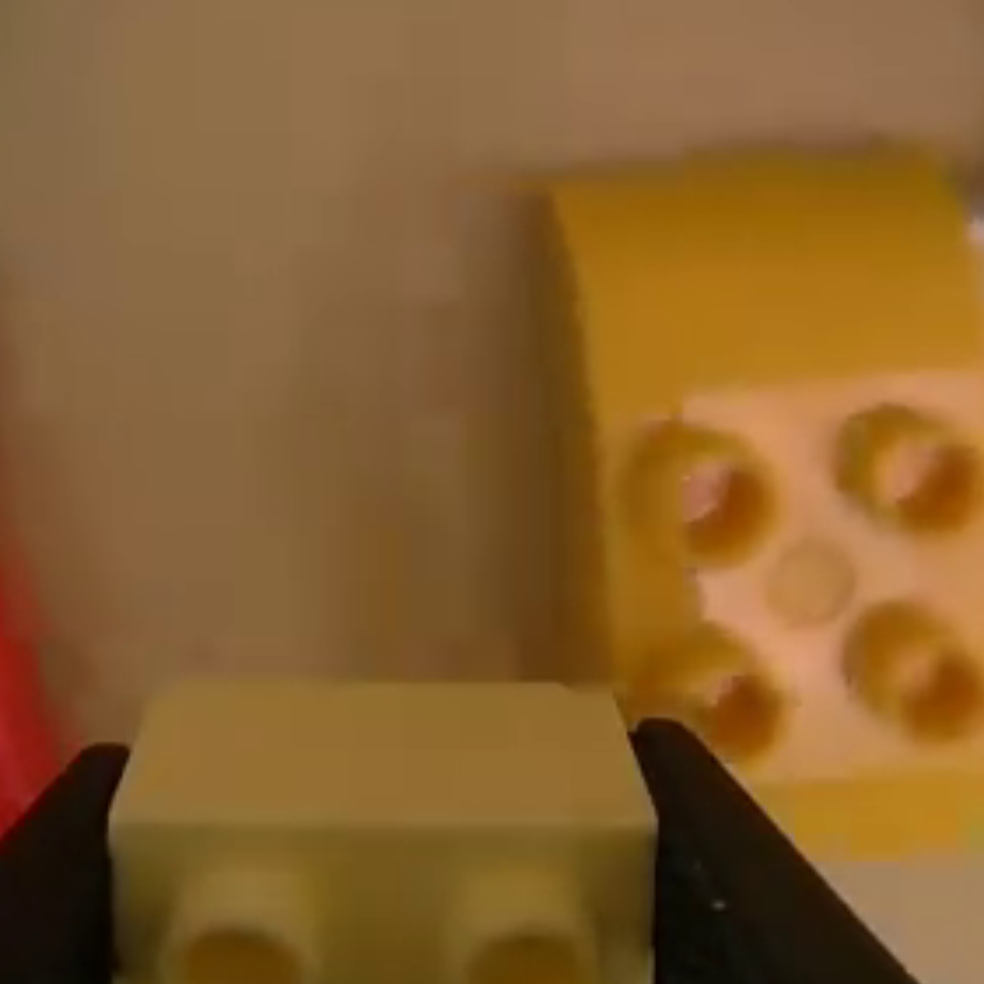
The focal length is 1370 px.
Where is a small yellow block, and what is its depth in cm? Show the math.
Location: (793, 548)
Edges: (769, 156), (814, 844)
Apparent size = √((814 - 769)² + (844 - 156)²) = 689 px
Physical size ≈ 5.8 cm
Depth = focal length × physical size / apparent size = 1370 × 5.8 / 689 = 11.5 cm
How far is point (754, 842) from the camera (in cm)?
7.4
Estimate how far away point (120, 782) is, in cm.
8.2
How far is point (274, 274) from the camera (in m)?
0.12
